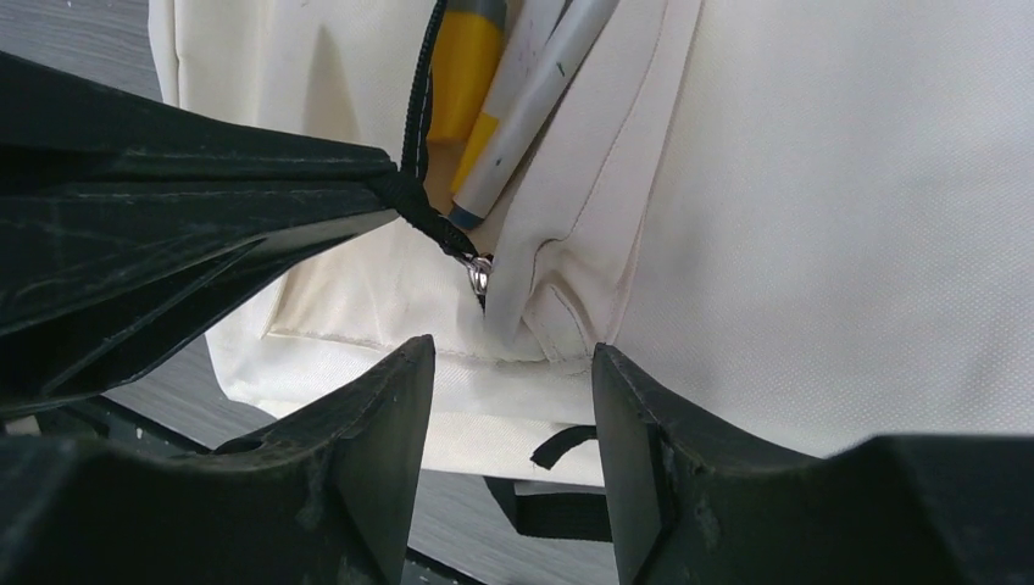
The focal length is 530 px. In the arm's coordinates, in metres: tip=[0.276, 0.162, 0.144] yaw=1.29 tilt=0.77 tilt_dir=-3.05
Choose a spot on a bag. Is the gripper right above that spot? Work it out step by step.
Bag: pixel (759, 219)
Going straight down, the gripper lands at: (541, 328)
Error right in the image: about 0.067 m
Error up in the image: about 0.037 m
Image right, in the arm's axes = (cos(yaw), sin(yaw)) = (cos(1.29), sin(1.29)) = (0.277, 0.961)
Image up, in the arm's axes = (-sin(yaw), cos(yaw)) = (-0.961, 0.277)
Move = error right * image right + error up * image up = 0.067 * (0.277, 0.961) + 0.037 * (-0.961, 0.277) = (-0.017, 0.075) m
Target = tip + move = (0.276, 0.162) + (-0.017, 0.075) = (0.259, 0.237) m
Distance to move = sqrt((-0.017)^2 + 0.075^2) = 0.077 m
Lined up (within 0.02 m)? 0.077 >= 0.02, so no
